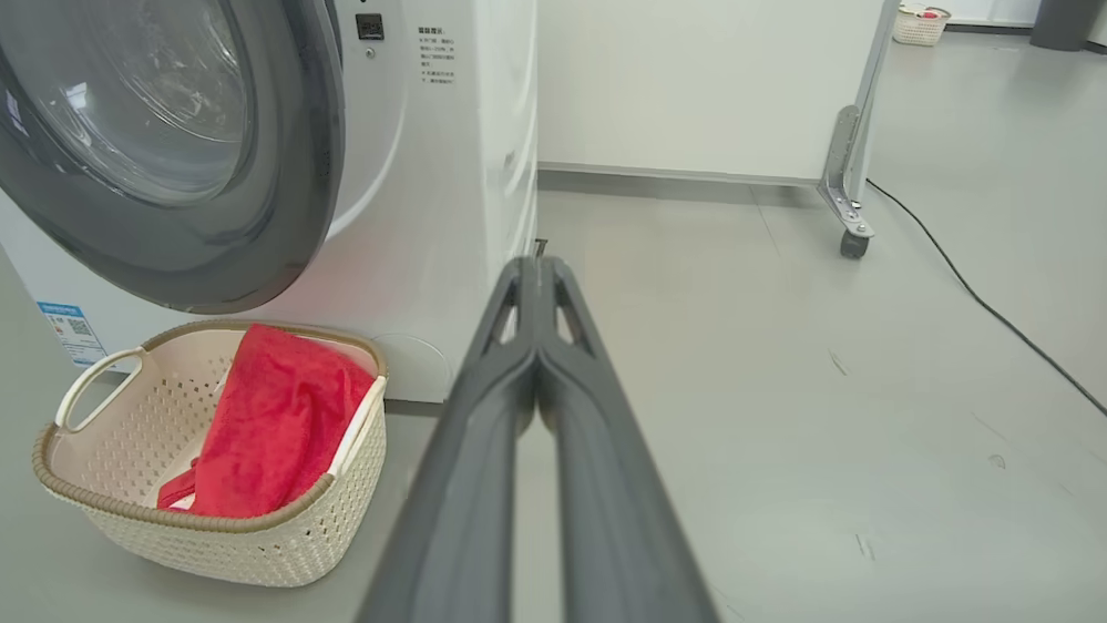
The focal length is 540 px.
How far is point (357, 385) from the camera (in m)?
0.550
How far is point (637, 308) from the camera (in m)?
0.855
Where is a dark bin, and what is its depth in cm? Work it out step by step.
Pixel: (1067, 14)
Opposite edges: (1039, 7), (1096, 21)
Apparent span = sqrt((1096 - 1039)^2 + (21 - 7)^2) = 59 px
Real span: about 22.9 cm
Distance = focal length * real span / apparent span = 540 * 22.9 / 59 = 209.6 cm
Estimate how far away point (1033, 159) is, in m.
1.323
